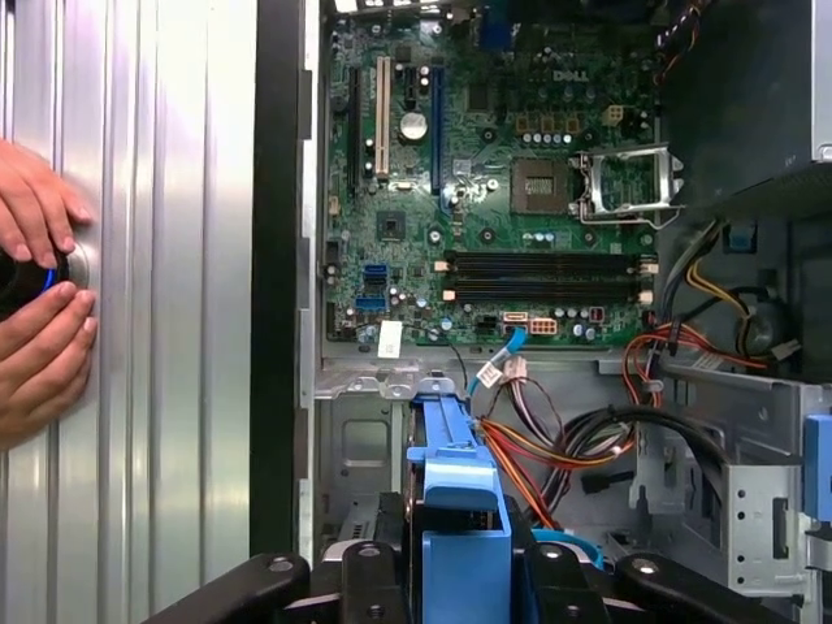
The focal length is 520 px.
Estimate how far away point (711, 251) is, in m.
0.391
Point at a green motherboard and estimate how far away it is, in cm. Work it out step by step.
Location: (458, 237)
Opposite edges: (487, 343), (492, 49)
Span in the image = sqrt((492 - 487)**2 + (343 - 49)**2) = 294 px
Actual span ~ 22.0 cm
Distance = focal length * actual span / span in the image = 520 * 22.0 / 294 = 38.9 cm
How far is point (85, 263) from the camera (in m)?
0.398
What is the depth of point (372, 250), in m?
0.381
